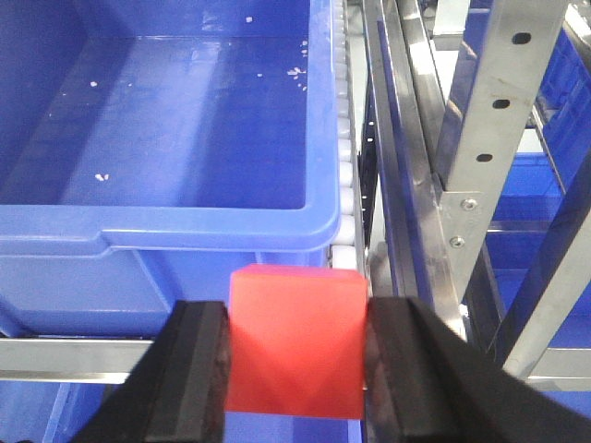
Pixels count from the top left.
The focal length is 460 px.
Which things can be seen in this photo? A blue plastic bin, a red cube, dark gripper fingers and metal shelving with holes in it.
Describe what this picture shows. A gripper holds a red cube in front of a blue plastic bin beside grey metal shelf posts.
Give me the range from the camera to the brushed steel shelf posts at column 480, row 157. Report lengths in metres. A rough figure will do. About 0.38 m.
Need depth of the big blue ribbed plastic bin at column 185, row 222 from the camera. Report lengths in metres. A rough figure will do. The camera is 0.23 m from the big blue ribbed plastic bin at column 185, row 222.
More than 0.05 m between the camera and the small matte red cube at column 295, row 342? Yes
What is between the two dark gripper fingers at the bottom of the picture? A red cube
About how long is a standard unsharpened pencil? About 19 centimetres
